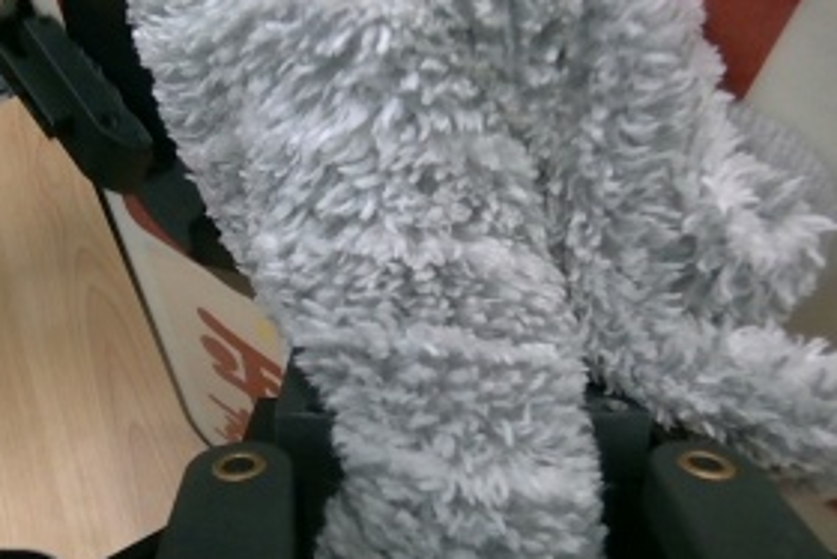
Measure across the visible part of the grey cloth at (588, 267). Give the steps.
Actual span ≈ 6.3 cm
Edges: (293, 346), (816, 207)
Apparent span = √((816 - 293)² + (346 - 207)²) = 541 px
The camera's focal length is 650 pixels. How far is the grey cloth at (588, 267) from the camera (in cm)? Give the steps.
Distance = focal length × actual span / apparent span = 650 × 6.3 / 541 = 7.6 cm
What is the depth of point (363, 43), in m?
0.07
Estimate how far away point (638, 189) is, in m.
0.07
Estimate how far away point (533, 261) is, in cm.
7.4
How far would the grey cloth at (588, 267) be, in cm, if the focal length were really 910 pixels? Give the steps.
Distance = focal length × actual span / apparent span = 910 × 6.3 / 541 = 10.6 cm
